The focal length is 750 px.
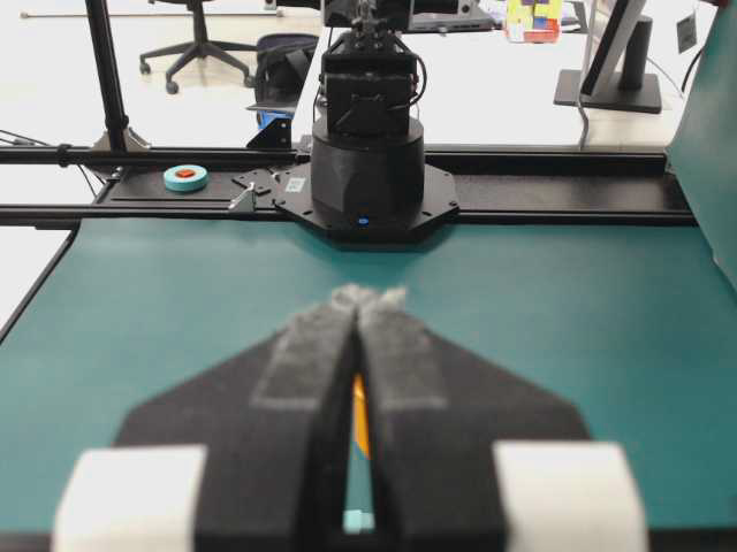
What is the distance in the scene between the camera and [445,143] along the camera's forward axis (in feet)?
3.37

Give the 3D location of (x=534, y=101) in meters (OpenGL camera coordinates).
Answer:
(0.280, 0.304, -1.227)

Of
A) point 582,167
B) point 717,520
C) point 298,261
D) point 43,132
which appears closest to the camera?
point 717,520

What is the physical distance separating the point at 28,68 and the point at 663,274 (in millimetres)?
3114

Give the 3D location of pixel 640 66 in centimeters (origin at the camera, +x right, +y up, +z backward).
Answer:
(48.6, 38.8, -131.3)

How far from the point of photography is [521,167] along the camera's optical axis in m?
0.97

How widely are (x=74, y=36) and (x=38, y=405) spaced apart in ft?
11.70

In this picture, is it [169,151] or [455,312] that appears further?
[169,151]

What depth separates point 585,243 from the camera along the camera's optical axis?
0.80 meters

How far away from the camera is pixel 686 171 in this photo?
34.39 inches

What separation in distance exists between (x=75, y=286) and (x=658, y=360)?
524mm

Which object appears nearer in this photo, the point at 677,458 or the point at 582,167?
the point at 677,458

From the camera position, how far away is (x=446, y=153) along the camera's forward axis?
978 mm

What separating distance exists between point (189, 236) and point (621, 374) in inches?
17.85

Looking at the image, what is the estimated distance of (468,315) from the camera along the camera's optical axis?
672 mm

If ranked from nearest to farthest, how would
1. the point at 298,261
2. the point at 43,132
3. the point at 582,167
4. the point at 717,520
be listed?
the point at 717,520 → the point at 298,261 → the point at 582,167 → the point at 43,132

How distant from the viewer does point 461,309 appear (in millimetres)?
679

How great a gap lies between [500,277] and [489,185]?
220 mm

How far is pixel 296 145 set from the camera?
1026mm

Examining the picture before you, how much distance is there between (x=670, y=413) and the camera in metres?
0.56

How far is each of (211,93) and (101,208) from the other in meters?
2.50

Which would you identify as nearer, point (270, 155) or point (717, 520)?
point (717, 520)

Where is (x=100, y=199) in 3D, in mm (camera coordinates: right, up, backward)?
(-307, 102, -873)
